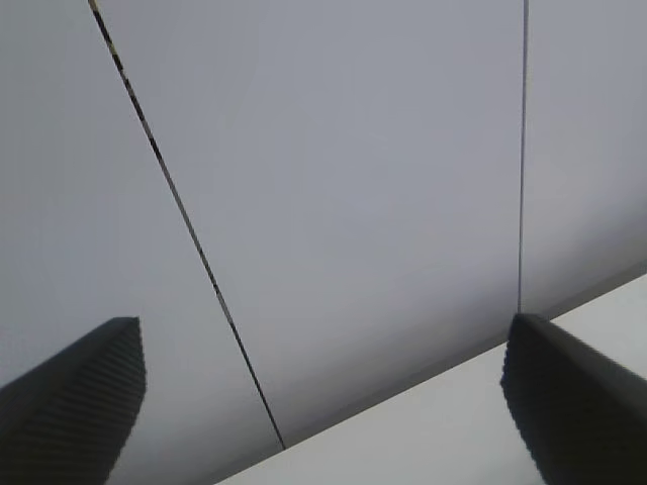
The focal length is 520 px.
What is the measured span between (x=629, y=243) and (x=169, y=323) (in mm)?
695

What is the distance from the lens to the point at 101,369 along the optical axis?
0.335 feet

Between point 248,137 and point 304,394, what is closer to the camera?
point 248,137

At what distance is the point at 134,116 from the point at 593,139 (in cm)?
55.2

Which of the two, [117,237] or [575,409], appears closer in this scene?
[575,409]

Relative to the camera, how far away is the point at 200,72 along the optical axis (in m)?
0.45

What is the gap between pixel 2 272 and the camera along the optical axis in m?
0.46

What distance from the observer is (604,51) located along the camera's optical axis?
1.985ft

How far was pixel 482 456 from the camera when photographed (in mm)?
579

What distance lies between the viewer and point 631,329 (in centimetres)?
68.5

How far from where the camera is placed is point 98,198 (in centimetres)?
46.5

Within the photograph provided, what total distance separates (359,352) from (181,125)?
1.287ft

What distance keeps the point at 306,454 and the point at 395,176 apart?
1.122 ft

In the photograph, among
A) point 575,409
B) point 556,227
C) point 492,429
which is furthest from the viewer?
point 556,227

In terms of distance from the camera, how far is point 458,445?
0.59 m

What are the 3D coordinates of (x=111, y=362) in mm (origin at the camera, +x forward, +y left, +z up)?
(106, 44, -27)

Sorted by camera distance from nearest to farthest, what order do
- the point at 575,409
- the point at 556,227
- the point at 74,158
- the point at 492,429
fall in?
the point at 575,409 < the point at 74,158 < the point at 492,429 < the point at 556,227

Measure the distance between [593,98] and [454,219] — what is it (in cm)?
22.0

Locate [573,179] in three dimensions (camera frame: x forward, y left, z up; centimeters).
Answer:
(69.6, -32.3, 6.6)

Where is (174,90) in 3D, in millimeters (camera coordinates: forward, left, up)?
(446, 132, 118)

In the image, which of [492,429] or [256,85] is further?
[492,429]

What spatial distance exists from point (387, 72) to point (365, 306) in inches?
11.66

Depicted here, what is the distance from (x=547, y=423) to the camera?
0.342ft
